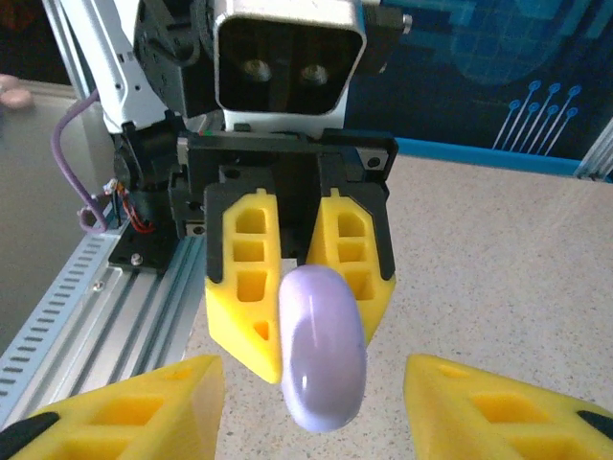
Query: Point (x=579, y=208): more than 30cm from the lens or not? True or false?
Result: true
